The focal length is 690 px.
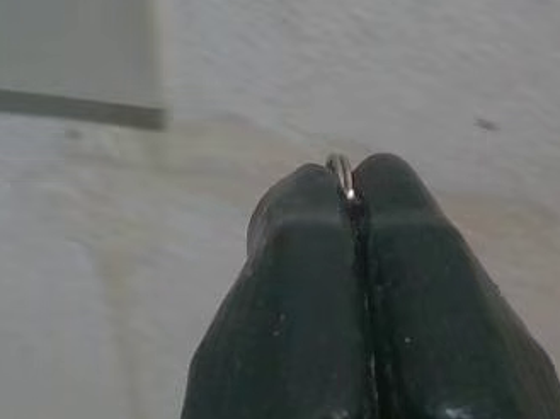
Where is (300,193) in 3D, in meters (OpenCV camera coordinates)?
(0.002, -0.002, 0.085)

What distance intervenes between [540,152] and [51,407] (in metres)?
0.25

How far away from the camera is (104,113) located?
231 mm

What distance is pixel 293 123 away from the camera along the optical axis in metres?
0.21

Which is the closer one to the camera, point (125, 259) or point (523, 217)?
point (523, 217)

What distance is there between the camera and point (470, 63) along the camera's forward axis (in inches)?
7.41

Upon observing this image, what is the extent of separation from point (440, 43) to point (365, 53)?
0.02 m

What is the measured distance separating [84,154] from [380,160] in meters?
0.17

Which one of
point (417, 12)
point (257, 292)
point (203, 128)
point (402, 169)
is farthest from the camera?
point (203, 128)

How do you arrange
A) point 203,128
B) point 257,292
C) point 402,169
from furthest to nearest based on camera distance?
point 203,128 > point 402,169 > point 257,292

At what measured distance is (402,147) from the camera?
0.682 ft

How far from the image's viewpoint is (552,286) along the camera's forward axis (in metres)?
0.22

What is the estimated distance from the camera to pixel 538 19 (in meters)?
0.18

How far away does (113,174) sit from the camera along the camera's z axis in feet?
0.81

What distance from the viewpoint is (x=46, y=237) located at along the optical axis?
27.2 centimetres

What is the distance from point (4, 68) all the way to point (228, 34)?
82 millimetres

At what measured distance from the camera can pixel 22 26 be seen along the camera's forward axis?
22.0 cm

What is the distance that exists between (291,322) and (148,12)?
6.37 inches

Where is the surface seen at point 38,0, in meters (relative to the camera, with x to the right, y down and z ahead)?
(-0.075, -0.065, 0.213)

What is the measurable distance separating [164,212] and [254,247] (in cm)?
17.1

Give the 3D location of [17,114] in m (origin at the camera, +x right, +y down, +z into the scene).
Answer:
(-0.092, -0.033, 0.242)

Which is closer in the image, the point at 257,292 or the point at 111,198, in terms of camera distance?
the point at 257,292

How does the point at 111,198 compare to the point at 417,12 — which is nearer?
the point at 417,12
